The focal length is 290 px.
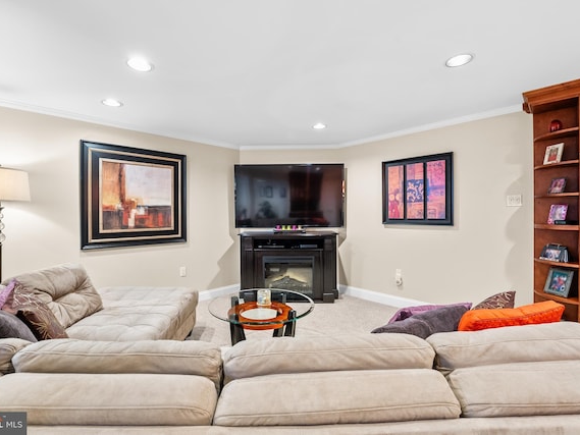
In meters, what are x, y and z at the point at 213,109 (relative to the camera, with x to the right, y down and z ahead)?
(-0.77, -1.09, 2.87)

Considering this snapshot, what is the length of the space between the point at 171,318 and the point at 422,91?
2.76 m

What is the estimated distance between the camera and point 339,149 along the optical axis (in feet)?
14.3

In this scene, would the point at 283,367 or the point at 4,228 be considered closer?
the point at 283,367

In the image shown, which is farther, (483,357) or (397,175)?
(397,175)

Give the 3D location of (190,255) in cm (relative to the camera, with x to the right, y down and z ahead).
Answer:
(-137, 51, 390)

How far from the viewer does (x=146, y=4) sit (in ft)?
4.68

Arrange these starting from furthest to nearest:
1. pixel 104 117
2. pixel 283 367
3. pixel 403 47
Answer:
pixel 104 117 > pixel 403 47 > pixel 283 367

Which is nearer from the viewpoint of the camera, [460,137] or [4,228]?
[4,228]

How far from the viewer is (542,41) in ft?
5.96

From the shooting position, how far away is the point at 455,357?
0.94m

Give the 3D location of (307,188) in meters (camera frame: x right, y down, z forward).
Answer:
(0.24, -0.42, 4.16)

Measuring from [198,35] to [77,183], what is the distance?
2.25 meters

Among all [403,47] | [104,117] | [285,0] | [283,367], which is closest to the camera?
[283,367]

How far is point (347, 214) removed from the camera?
4310 millimetres

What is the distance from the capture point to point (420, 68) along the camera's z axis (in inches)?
83.8

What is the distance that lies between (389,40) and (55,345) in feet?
7.23

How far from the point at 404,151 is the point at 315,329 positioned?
2.46 metres

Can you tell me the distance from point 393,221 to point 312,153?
5.07 ft

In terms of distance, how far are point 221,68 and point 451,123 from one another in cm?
265

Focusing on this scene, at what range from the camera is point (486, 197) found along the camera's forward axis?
10.3 ft

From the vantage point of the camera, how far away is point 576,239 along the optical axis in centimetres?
265

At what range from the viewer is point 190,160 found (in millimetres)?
3888
